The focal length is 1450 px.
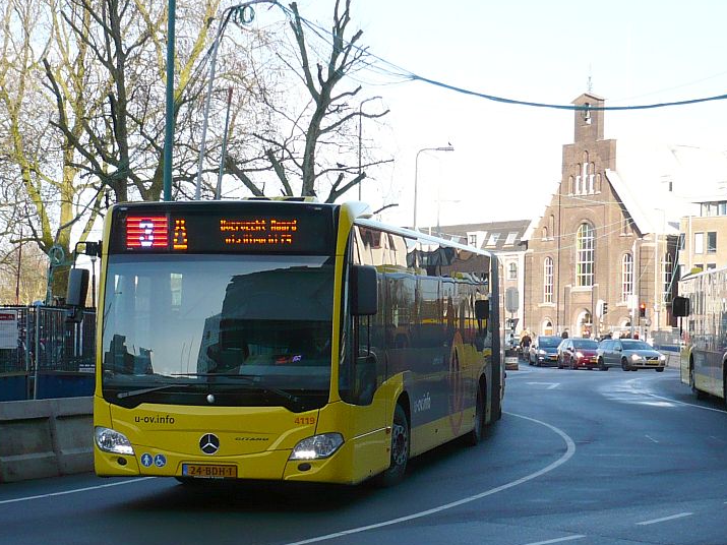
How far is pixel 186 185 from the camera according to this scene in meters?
42.2

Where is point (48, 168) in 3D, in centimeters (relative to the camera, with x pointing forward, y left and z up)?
(3922, 855, 283)

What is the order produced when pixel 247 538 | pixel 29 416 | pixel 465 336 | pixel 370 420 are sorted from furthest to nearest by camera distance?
1. pixel 465 336
2. pixel 29 416
3. pixel 370 420
4. pixel 247 538

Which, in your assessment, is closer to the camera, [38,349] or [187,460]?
[187,460]

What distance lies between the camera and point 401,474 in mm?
15917

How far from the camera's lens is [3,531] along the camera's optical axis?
40.4ft

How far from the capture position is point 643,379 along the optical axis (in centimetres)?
4837

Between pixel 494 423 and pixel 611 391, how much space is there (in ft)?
44.2

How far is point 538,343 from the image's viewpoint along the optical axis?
70711 mm

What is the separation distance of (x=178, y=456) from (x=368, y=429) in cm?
200

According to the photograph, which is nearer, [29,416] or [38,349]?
[29,416]

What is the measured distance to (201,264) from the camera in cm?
1363

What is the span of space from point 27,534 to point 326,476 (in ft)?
9.14

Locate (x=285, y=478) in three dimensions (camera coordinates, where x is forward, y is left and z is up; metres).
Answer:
(13.28, 0.72, -1.88)

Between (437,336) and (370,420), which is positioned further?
(437,336)

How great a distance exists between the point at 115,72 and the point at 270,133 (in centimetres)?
501

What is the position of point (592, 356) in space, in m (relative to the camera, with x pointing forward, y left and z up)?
(60.81, -9.58, -3.51)

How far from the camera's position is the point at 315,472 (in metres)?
13.3

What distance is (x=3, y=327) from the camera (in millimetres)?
21509

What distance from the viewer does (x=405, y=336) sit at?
1606 centimetres

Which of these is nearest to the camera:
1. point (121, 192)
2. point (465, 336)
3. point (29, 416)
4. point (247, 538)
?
point (247, 538)

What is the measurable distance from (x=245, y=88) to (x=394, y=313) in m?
22.2

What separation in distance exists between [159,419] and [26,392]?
9.11 meters
